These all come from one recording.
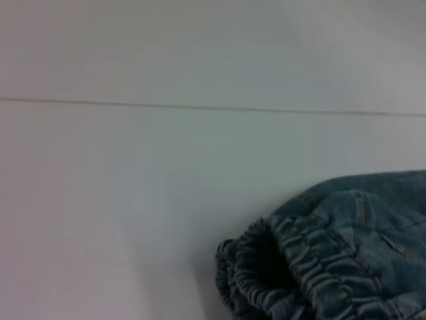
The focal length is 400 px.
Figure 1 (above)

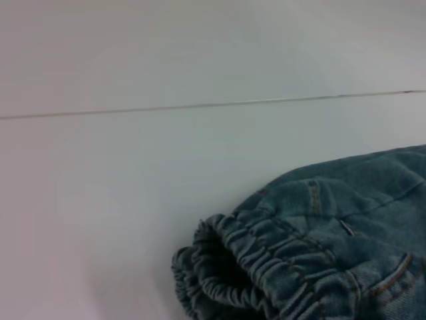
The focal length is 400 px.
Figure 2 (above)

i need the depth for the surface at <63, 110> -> Approximately 346 mm.
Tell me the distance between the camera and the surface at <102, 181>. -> Approximately 292 mm.
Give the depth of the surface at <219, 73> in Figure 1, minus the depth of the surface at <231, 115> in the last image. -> 60 mm.
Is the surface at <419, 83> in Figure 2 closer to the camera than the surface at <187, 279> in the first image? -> No.
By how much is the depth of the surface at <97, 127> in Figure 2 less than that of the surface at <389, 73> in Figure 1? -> 247 mm.
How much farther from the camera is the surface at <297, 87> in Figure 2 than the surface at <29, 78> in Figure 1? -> 110 mm.
